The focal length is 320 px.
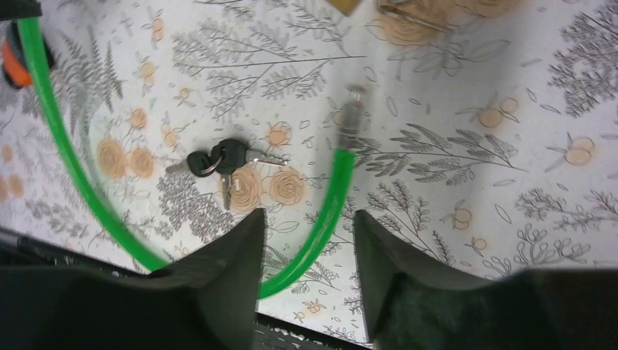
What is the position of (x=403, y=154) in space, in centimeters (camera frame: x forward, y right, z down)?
(20.0, 5.8, -1.5)

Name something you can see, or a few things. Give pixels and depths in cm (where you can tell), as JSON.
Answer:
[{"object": "metal pin", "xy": [353, 110], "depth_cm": 20.6}, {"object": "cable", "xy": [329, 211]}]

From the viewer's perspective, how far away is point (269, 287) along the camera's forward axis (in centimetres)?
24.5

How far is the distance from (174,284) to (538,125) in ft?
0.631

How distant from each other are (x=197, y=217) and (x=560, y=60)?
27.2 centimetres

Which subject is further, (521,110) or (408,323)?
(521,110)

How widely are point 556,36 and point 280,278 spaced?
0.223m

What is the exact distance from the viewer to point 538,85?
16.7 centimetres

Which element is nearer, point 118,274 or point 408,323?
point 408,323

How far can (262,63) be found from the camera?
22.3 cm

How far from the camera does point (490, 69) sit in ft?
0.569

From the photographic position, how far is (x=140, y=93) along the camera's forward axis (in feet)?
0.890

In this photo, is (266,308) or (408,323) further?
(266,308)

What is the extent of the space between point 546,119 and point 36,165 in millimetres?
472

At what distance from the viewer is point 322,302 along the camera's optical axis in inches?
9.56

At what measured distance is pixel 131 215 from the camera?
0.305 m

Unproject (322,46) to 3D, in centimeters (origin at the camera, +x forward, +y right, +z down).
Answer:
(20.6, 0.7, -8.7)

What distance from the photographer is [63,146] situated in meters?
0.290
